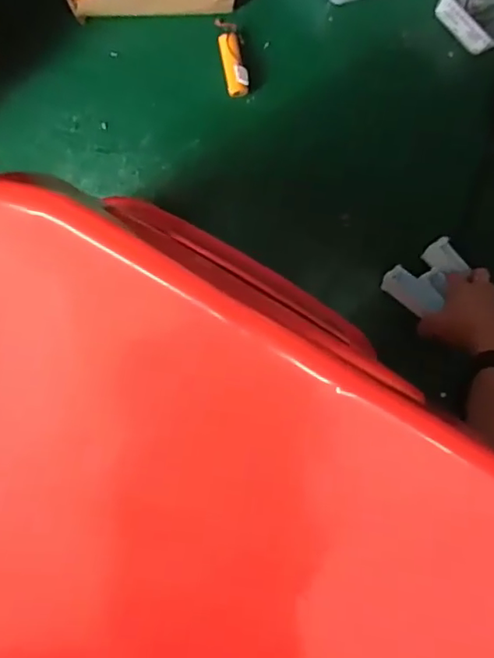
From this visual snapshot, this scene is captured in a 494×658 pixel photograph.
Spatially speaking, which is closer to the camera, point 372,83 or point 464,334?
point 464,334

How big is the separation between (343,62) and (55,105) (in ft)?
1.200

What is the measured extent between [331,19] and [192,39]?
18.6 centimetres

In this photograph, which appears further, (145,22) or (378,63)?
(378,63)

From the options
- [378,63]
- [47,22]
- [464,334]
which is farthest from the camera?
[378,63]

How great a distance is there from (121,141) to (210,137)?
10.7 centimetres

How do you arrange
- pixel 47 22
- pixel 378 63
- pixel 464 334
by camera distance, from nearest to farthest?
1. pixel 464 334
2. pixel 47 22
3. pixel 378 63

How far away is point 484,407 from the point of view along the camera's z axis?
0.456 meters

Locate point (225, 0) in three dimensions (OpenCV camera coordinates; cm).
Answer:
(-2.5, -38.7, 62.9)

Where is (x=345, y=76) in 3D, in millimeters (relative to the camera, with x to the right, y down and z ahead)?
(130, -335, 708)

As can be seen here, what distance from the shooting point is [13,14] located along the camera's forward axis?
0.657 metres

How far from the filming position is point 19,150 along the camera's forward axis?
66.0cm

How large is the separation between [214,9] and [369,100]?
234 mm

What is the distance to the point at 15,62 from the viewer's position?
0.660 metres

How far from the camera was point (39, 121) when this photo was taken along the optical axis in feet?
2.178

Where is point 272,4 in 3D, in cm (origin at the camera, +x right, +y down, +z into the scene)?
(3.3, -42.0, 68.7)

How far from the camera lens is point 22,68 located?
26.02 inches

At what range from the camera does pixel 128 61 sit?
0.666 metres

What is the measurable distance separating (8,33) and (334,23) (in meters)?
0.403

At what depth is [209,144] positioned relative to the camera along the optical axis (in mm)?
683

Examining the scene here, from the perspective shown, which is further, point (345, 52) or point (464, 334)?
point (345, 52)

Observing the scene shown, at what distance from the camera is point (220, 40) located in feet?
2.163

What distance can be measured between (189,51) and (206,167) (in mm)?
142
